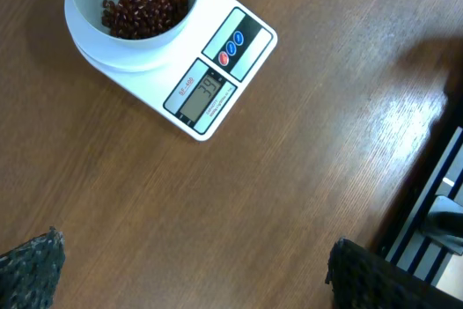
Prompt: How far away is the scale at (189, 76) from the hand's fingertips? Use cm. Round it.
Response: 25 cm

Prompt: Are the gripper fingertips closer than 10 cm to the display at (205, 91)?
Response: no

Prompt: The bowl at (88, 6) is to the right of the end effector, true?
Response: no

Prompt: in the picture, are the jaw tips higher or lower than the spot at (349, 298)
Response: higher

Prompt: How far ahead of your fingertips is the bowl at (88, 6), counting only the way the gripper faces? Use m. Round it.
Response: 0.24 m

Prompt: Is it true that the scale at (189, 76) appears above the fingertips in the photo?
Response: yes

